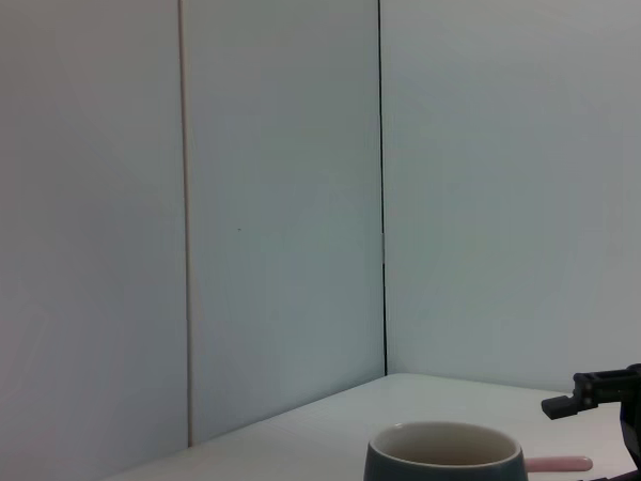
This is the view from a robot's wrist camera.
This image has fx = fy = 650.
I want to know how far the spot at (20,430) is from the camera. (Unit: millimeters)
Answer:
507
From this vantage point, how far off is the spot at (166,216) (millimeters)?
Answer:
618
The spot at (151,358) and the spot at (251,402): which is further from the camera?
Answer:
spot at (251,402)
